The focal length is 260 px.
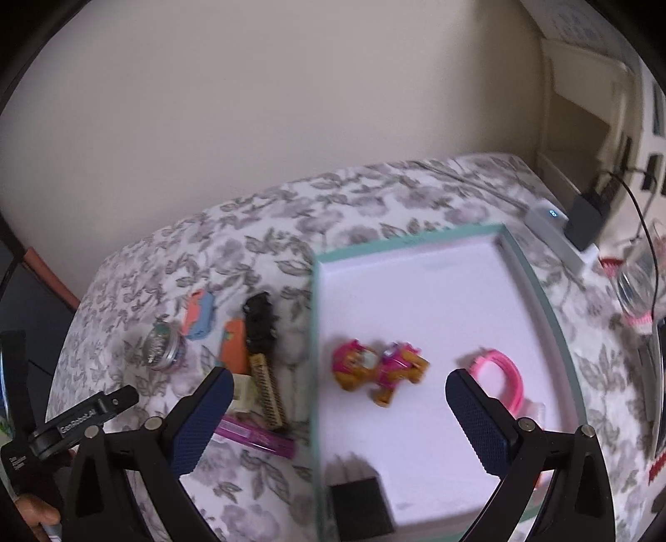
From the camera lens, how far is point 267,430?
0.713 feet

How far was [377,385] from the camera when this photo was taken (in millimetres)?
217

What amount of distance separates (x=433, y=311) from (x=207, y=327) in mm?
274

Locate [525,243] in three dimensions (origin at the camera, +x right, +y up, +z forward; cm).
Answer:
(24.2, 6.5, 26.0)

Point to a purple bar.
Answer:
(258, 438)

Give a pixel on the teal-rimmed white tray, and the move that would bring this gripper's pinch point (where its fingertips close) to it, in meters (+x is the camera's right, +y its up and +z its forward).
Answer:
(315, 334), offset (-0.021, -0.001, 0.106)

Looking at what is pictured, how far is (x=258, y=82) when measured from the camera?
1.085ft

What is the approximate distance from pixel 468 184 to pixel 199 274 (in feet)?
1.519

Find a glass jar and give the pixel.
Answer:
(637, 292)

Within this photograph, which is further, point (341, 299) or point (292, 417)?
point (341, 299)

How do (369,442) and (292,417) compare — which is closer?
(369,442)

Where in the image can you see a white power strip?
(558, 234)

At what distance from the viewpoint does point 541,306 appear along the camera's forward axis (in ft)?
0.640

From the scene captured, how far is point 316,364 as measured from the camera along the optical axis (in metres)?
0.222

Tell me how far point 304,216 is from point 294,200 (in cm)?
6.4

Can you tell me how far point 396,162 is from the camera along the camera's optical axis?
0.428 meters

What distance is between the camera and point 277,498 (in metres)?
0.175

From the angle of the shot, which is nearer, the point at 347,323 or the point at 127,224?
the point at 347,323

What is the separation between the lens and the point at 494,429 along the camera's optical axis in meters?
0.062

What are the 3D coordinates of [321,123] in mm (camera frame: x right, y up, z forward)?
(-29, 314, 398)

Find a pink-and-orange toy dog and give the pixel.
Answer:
(379, 367)

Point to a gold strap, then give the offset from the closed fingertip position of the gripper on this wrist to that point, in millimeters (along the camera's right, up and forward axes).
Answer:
[269, 392], offset (-65, -55, 92)

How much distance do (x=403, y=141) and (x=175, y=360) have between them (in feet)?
1.718
